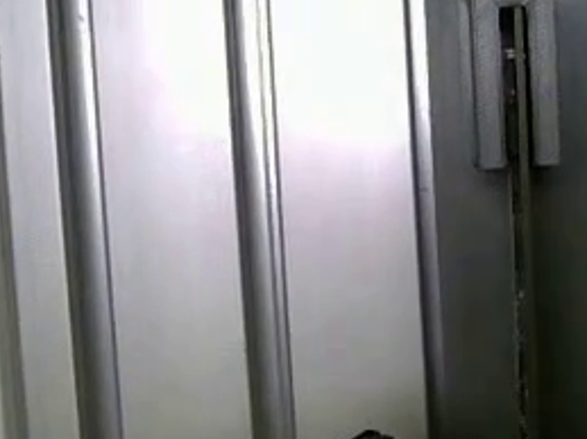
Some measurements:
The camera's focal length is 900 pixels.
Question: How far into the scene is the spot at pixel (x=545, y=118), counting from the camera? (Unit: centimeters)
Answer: 16.0 centimeters

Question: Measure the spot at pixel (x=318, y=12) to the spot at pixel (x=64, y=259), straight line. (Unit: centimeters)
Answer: 7.9 centimeters

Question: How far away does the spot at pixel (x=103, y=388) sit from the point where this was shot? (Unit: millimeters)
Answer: 212 millimeters

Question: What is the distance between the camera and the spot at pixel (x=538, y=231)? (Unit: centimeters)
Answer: 18.0 centimeters

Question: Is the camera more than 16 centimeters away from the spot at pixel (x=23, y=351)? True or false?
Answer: true

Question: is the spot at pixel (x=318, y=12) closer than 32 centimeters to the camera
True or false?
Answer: true

